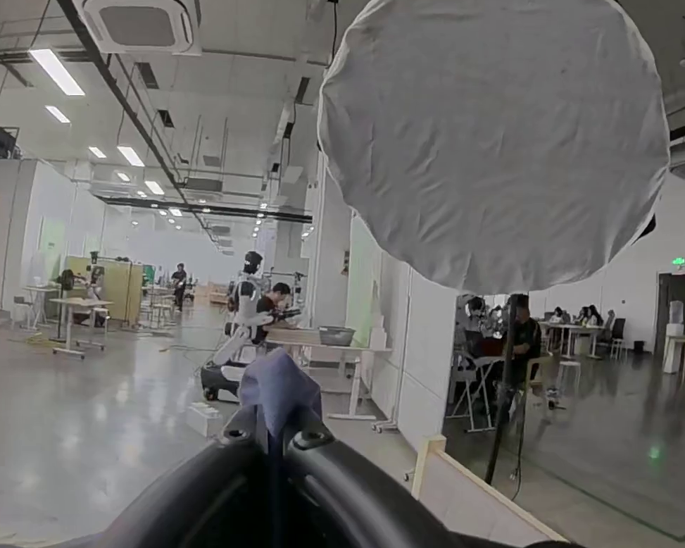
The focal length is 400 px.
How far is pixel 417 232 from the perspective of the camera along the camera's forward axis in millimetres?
1022

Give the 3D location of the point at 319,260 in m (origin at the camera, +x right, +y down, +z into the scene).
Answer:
(-0.319, -0.185, 5.713)

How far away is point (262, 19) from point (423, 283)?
462.9cm

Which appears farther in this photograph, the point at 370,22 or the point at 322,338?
the point at 322,338

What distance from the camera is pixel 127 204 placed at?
6229 mm

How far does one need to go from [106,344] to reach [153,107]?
4699 mm

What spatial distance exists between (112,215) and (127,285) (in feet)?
4.547

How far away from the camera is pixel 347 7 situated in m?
4.671

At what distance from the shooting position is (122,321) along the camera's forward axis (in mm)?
5907

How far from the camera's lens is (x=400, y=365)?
11.320 feet

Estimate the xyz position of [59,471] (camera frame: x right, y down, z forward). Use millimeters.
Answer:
(-1616, 1237, 1788)

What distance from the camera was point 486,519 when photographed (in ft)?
2.254

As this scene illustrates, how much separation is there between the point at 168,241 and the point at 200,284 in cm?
96.2

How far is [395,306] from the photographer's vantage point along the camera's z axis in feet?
12.466

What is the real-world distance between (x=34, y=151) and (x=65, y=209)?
130.4 cm

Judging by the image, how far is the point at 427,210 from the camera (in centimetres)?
97.1

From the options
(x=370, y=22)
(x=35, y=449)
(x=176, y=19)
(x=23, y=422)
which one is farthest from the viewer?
(x=176, y=19)

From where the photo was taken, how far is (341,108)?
88.7 cm

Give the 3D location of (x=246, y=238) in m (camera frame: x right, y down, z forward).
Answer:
(-1.685, -0.619, 6.831)

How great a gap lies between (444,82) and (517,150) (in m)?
0.210

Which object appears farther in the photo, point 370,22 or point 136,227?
point 136,227

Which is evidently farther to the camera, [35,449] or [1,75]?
[1,75]

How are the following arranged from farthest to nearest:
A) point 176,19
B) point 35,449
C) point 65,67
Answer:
point 65,67
point 176,19
point 35,449
